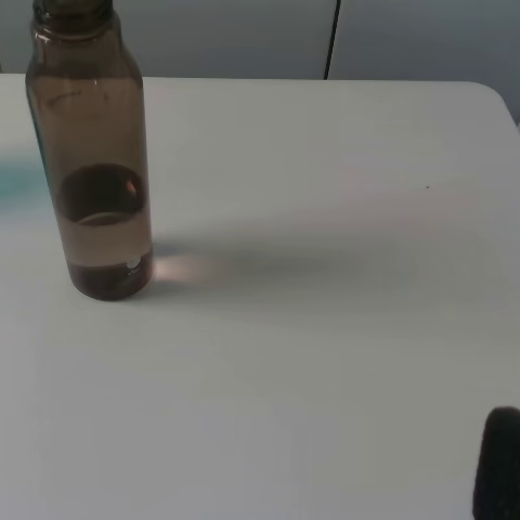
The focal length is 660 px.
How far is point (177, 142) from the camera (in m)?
0.576
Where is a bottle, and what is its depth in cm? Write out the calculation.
Pixel: (91, 164)
Edges: (40, 152), (145, 146)
Apparent span = sqrt((145 - 40)^2 + (152 - 146)^2) = 105 px
True span: about 5.8 cm
Distance = focal length * true span / apparent span = 660 * 5.8 / 105 = 36.5 cm
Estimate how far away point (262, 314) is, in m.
0.454
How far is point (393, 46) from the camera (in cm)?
75.0
